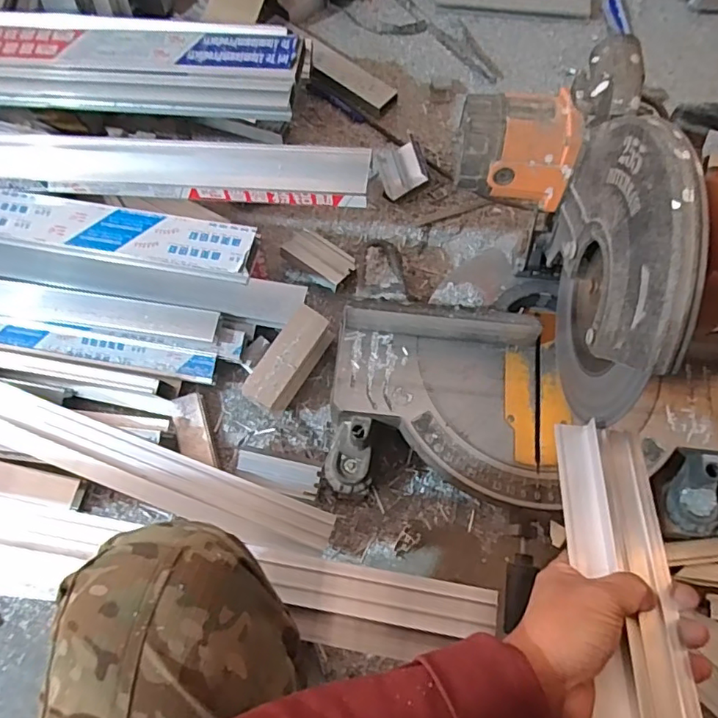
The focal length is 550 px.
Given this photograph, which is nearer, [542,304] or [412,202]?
[542,304]

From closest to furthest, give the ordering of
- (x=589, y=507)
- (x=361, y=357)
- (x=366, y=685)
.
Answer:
(x=366, y=685) → (x=589, y=507) → (x=361, y=357)

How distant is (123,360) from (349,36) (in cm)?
71.0

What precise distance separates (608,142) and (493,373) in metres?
0.289

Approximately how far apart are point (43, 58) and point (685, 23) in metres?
1.083

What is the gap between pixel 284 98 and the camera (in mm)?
706

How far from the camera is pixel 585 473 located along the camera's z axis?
0.438 m

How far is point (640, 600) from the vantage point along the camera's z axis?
352 mm

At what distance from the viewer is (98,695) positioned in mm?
302

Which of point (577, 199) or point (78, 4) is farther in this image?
point (78, 4)

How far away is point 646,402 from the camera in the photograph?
646 mm

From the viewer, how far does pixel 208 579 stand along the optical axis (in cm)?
33.3

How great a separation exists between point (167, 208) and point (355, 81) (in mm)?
389

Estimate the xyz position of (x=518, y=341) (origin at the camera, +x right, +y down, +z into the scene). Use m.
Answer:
(0.188, -0.020, 0.647)

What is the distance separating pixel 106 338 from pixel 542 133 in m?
0.619

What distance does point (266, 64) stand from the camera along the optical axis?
2.368ft

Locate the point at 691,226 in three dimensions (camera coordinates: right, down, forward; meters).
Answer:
(0.209, -0.083, 0.346)

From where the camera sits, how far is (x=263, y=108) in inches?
28.04

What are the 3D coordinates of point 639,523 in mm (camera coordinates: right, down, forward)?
(210, 123, 411)

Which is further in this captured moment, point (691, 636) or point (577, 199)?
point (577, 199)

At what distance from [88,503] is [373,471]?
0.389 meters

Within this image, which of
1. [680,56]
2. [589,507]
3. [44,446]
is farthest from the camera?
[680,56]

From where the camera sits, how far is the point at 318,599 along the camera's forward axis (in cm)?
54.5
